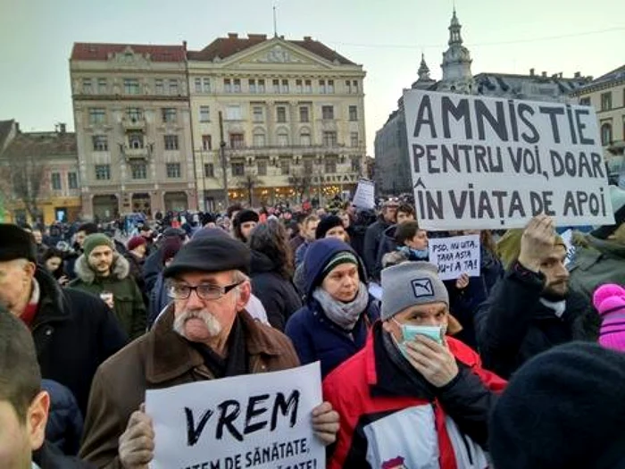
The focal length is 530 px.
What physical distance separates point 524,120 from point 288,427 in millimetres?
2004

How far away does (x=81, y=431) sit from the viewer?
7.22 feet

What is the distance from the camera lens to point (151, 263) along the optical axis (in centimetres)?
634

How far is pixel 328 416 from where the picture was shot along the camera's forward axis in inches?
82.0

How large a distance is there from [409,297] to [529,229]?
628 millimetres

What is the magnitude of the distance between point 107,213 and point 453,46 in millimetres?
49670

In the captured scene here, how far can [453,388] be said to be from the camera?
200cm

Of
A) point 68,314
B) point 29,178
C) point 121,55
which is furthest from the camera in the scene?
point 121,55

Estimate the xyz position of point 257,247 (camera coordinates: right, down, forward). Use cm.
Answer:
(-45, 11, 435)

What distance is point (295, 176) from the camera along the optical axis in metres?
63.8

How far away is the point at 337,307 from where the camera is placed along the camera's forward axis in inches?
121

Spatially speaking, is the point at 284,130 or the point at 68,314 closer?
the point at 68,314

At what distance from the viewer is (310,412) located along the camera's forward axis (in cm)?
210

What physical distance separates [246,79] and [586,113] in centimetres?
6472

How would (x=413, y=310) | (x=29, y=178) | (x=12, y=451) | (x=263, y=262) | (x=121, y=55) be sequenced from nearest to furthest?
(x=12, y=451), (x=413, y=310), (x=263, y=262), (x=29, y=178), (x=121, y=55)

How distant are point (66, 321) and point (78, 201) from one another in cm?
6113

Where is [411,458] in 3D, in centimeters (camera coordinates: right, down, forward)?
(38, 86, 204)

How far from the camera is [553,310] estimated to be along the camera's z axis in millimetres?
2553

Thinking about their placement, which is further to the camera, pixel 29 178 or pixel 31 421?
pixel 29 178

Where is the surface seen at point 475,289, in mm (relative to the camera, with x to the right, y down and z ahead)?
(1528, 519, 5004)

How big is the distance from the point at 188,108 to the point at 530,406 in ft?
212

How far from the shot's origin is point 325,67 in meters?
66.2

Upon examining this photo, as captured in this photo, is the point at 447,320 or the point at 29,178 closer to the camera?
the point at 447,320
